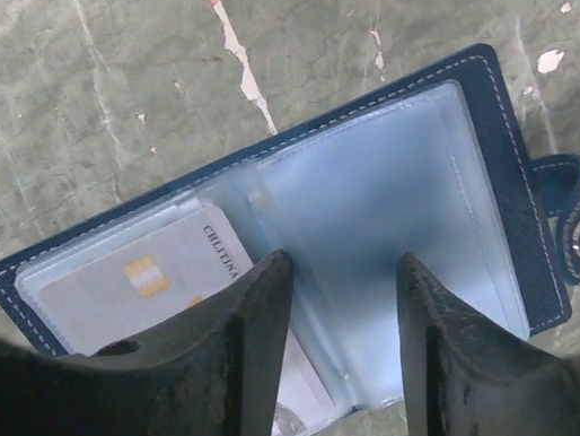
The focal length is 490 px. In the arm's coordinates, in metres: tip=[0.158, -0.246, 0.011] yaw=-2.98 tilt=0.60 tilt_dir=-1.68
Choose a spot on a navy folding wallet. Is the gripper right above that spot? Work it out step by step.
Navy folding wallet: pixel (402, 176)
Where the gripper would land: (343, 260)
Gap right in the picture ≈ 0.017 m
Gap up in the picture ≈ 0.027 m
Picture right, in the arm's axes = (cos(yaw), sin(yaw)) = (cos(-2.98), sin(-2.98)) = (-0.987, -0.161)
Picture up, in the arm's axes = (-sin(yaw), cos(yaw)) = (0.161, -0.987)
Move = gap right × picture right + gap up × picture up = 0.017 × (-0.987, -0.161) + 0.027 × (0.161, -0.987) = (-0.012, -0.029) m
Target = tip + move = (0.158, -0.246) + (-0.012, -0.029) = (0.146, -0.275) m
Distance to move = √((-0.012)² + (-0.029)²) = 0.031 m
Lined up (within 0.02 m)? 0.031 ≥ 0.02, so no
